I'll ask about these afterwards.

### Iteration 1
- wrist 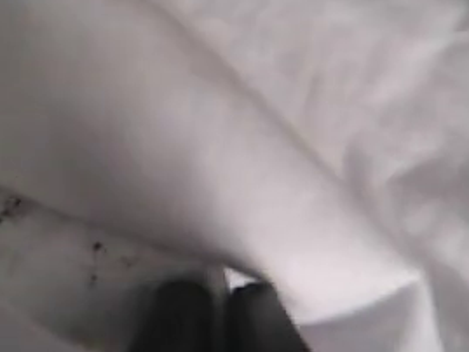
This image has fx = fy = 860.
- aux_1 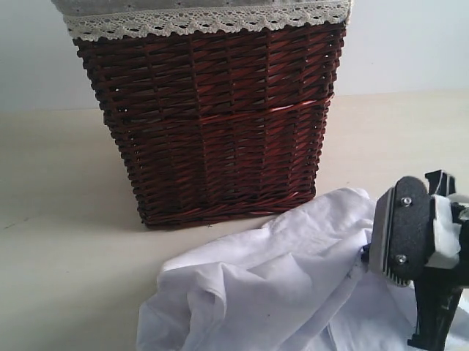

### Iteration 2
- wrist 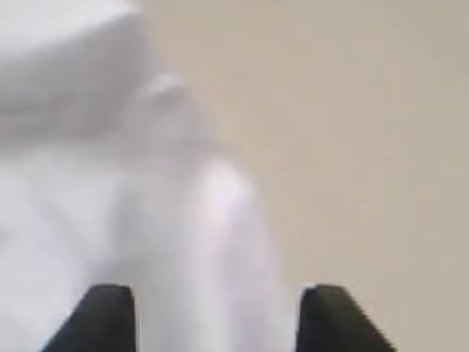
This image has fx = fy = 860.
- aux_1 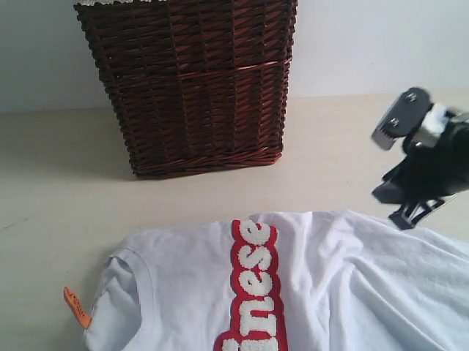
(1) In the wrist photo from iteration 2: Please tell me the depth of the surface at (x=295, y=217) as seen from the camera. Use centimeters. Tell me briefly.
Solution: 23.9cm or so.
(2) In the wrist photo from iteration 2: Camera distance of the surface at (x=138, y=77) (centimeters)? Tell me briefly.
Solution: I'd say 23.8cm.
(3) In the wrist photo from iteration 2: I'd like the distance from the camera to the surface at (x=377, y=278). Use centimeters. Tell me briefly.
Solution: The camera is 24.2cm from the surface at (x=377, y=278).
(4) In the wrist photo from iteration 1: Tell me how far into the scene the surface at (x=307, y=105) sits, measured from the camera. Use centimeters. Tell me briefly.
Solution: 25.3cm or so.
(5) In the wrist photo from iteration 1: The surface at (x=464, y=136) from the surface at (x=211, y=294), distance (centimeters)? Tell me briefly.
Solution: I get 17.9cm.
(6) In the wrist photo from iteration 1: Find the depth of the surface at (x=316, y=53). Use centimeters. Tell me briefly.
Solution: Roughly 25.5cm.
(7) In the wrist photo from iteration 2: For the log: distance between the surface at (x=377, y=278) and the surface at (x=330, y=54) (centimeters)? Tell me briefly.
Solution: Best guess: 6.5cm.
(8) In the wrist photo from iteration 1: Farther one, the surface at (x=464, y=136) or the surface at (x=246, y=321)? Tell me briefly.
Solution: I think the surface at (x=464, y=136).
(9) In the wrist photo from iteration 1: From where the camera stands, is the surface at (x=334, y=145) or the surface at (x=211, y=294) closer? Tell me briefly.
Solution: It's the surface at (x=211, y=294).
